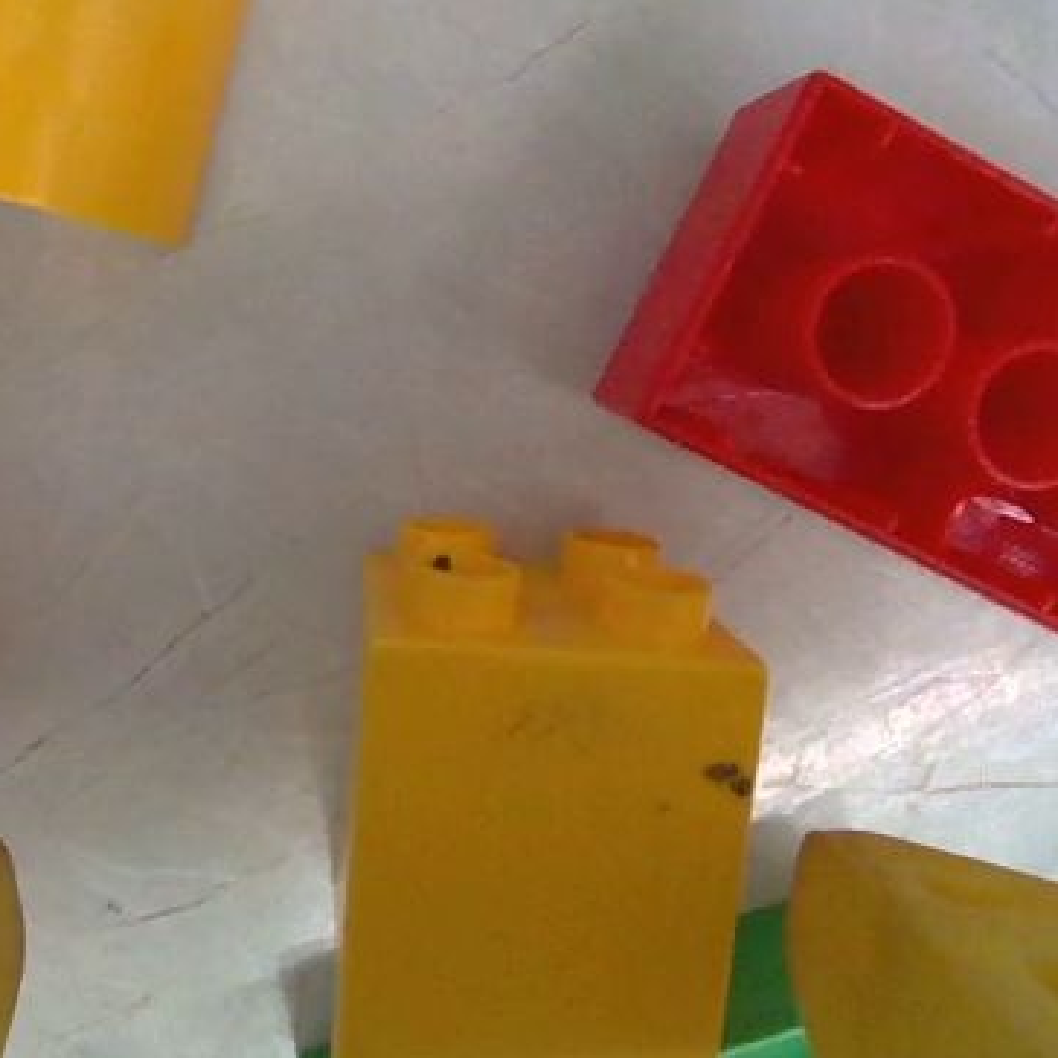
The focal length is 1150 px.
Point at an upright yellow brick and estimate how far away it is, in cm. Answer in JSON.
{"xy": [542, 855], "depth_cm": 9.0}
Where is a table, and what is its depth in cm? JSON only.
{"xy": [356, 347], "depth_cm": 11.4}
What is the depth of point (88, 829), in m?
0.121
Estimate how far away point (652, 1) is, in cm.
11.1
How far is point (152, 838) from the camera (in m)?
0.121
